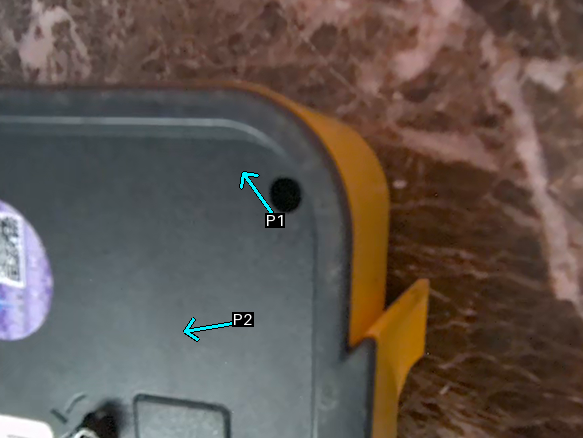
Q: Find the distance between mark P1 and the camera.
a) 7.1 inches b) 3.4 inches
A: b) 3.4 inches
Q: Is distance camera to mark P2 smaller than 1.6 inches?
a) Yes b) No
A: b) No
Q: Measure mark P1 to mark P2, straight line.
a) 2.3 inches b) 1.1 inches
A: b) 1.1 inches
